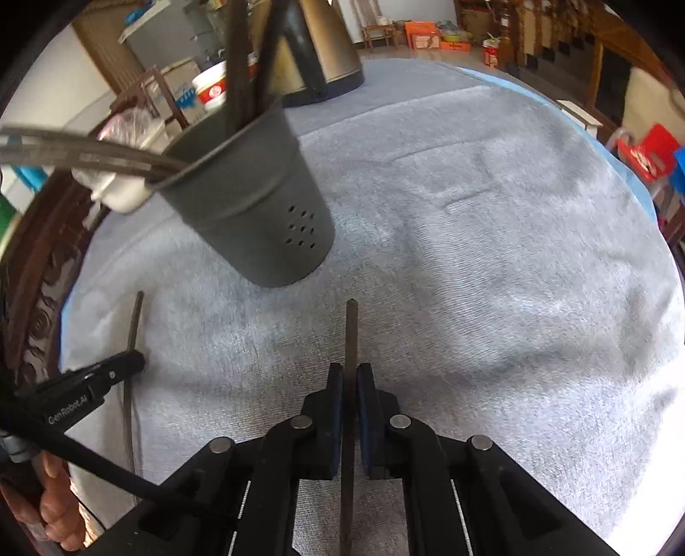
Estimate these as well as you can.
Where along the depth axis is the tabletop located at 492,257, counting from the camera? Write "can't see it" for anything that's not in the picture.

14.1 centimetres.

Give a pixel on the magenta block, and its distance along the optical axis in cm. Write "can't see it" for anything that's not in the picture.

can't see it

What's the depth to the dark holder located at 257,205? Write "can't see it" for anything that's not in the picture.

11.3 centimetres.

